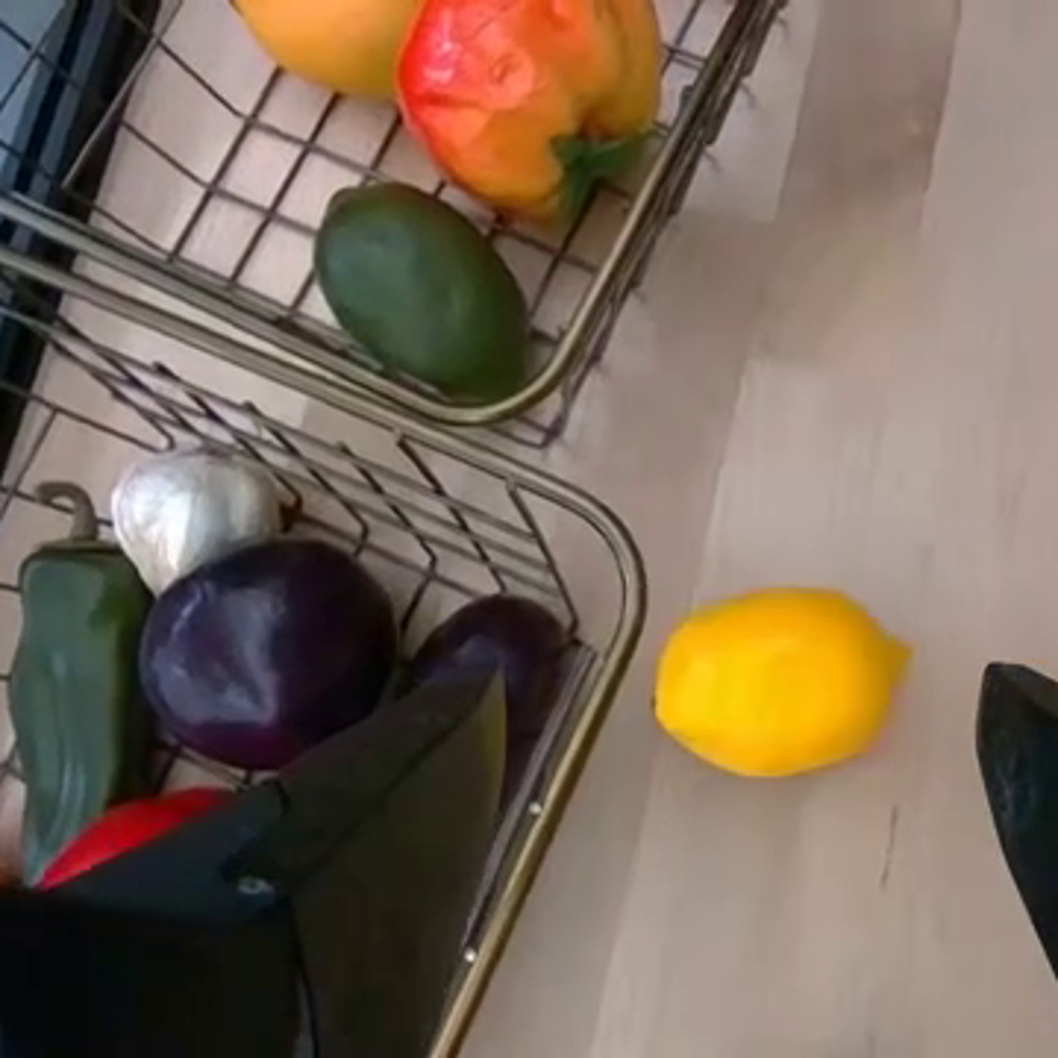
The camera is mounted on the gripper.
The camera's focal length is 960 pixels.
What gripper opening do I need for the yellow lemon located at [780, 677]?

About 67 mm across.

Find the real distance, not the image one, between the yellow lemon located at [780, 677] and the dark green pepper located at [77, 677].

I get 201 mm.

